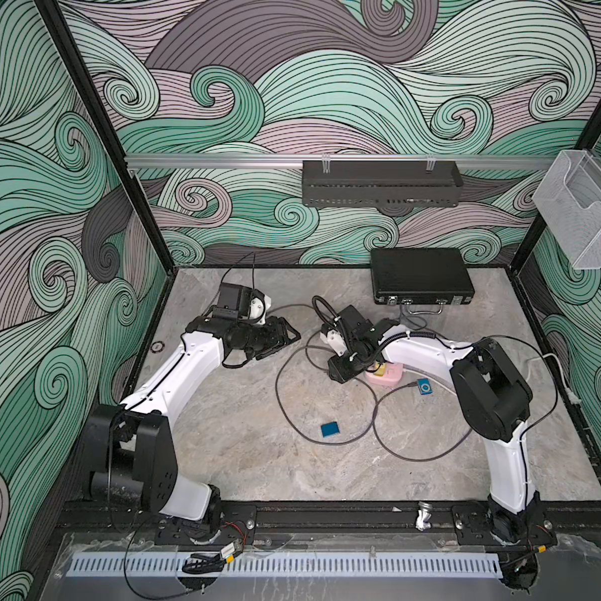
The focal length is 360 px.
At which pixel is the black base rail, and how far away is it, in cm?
(460, 523), 74.0 cm
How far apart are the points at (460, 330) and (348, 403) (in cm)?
40.7
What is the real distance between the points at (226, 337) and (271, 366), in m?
0.401
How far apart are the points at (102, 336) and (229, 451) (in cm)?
43.2
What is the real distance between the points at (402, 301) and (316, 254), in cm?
33.6
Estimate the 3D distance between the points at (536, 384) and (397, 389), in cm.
36.9
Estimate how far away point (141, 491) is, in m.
0.431
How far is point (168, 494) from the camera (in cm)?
46.7
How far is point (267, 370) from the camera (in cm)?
99.1
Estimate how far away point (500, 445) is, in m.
0.555
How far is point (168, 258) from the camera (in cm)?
122.8
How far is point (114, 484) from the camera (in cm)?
43.4
